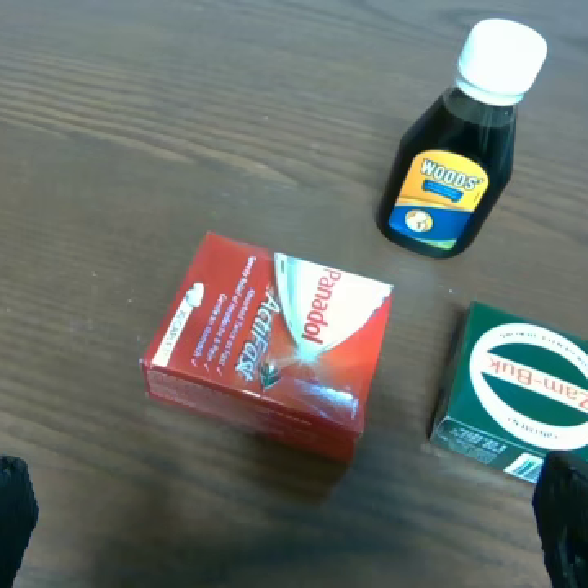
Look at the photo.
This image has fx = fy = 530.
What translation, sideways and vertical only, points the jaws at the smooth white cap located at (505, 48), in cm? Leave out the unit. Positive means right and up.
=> 9.0, 6.8
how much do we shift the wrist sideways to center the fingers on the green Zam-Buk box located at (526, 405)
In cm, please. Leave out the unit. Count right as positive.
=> 10.1
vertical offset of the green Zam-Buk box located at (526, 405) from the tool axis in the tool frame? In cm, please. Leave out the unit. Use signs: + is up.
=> -5.8
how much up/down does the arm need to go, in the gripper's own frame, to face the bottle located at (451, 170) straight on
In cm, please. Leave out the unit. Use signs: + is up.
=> 1.8
